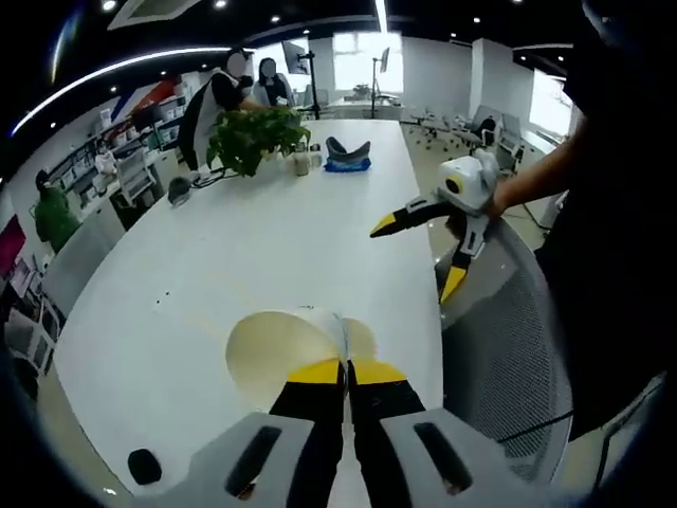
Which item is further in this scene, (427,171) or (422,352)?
(427,171)

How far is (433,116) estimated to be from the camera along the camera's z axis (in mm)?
3881

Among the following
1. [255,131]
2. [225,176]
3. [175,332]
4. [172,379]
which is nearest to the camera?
[172,379]

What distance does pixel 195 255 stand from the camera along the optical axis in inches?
19.77

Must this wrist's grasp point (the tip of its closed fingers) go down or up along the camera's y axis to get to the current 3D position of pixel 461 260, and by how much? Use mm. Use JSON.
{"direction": "up", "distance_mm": 41}

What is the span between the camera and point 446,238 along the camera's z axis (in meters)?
1.781

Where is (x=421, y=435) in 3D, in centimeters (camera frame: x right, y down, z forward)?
(2.2, 5.1, 4.5)

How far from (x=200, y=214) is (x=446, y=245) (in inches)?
68.13

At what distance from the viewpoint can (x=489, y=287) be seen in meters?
0.315

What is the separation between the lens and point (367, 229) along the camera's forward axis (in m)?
0.541

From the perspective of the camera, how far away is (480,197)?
244 millimetres

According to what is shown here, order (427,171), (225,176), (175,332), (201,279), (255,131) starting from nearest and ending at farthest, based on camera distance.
1. (175,332)
2. (201,279)
3. (255,131)
4. (225,176)
5. (427,171)

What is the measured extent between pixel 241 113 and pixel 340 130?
85.1 cm

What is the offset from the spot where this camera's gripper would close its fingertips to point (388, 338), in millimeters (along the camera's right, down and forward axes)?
(75, 86, 213)

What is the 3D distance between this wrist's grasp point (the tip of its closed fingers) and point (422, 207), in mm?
261

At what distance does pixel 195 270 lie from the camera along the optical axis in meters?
0.462

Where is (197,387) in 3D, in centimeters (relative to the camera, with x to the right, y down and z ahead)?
(-24.4, 22.4, 26.4)

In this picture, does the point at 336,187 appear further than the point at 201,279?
Yes

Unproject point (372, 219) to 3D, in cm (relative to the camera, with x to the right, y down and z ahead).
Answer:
(7.5, -8.7, 56.8)

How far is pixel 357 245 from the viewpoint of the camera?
1.642ft

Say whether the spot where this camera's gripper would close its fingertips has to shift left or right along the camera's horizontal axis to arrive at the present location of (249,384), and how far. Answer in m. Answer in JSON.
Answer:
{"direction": "left", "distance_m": 0.049}

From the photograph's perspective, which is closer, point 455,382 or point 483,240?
point 483,240

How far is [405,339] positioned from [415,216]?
0.640 feet

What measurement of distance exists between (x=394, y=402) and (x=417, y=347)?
0.959ft

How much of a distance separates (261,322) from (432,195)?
0.308 meters

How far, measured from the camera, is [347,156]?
2.492 ft

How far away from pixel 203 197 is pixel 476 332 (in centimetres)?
97.3
